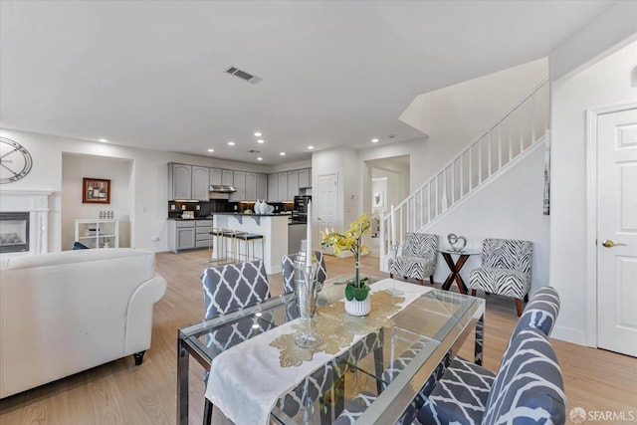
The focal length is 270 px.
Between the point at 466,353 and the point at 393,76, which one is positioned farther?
the point at 393,76

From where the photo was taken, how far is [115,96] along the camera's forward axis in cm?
348

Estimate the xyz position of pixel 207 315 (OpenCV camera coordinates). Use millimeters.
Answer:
(-618, 571, 1508)

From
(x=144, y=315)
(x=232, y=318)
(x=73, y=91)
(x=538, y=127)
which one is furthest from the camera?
(x=538, y=127)

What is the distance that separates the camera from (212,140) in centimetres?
581

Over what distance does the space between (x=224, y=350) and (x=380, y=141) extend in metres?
5.62

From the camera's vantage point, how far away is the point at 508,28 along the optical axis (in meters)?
2.13

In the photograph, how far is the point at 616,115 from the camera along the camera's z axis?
2186mm

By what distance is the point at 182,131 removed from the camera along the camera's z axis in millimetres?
5129

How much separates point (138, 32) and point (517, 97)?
562 centimetres

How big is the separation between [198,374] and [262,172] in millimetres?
7524

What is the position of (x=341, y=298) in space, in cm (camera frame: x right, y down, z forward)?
(14, 52, 164)

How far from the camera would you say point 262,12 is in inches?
76.5

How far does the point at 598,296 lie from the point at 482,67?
2332 mm

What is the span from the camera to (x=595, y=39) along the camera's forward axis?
2.01 meters

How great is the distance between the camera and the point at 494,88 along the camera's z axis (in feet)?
16.3

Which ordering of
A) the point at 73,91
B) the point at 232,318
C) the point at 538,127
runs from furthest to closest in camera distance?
1. the point at 538,127
2. the point at 73,91
3. the point at 232,318

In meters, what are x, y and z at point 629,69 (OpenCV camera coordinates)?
(2.47, -1.14, 2.15)

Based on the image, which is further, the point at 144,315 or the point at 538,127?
the point at 538,127

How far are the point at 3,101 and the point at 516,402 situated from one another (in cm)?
584

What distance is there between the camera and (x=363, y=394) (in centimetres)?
94

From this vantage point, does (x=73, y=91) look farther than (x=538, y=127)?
No

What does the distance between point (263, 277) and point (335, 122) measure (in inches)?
137
